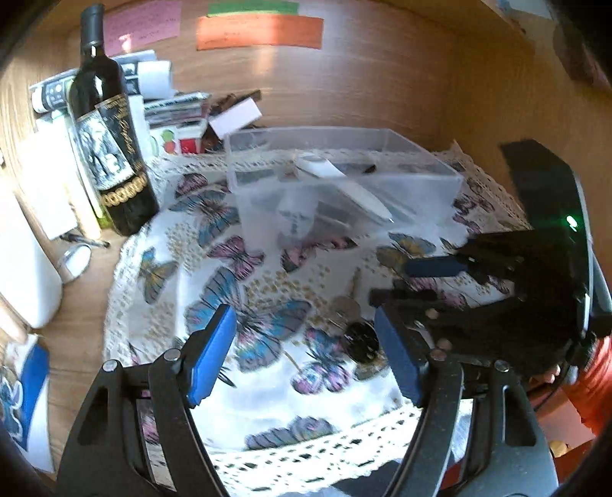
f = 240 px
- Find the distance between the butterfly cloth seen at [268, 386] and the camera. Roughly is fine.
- About 13 centimeters.
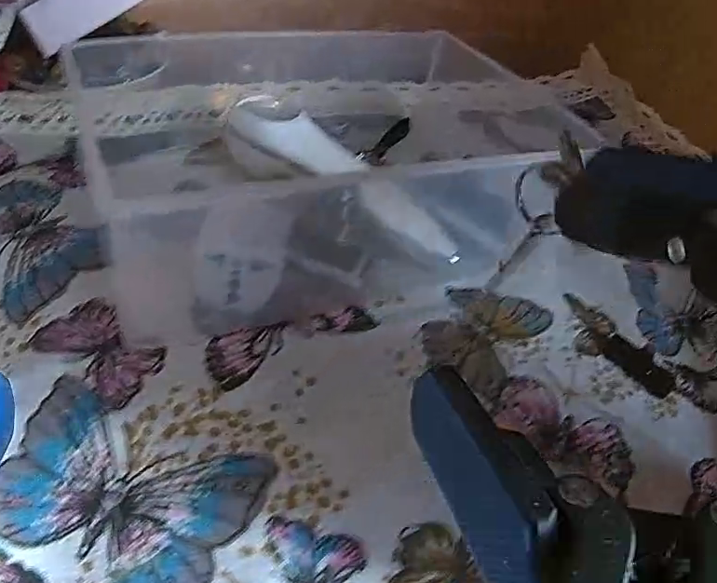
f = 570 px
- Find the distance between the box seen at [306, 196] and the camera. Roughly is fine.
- About 19 centimeters.
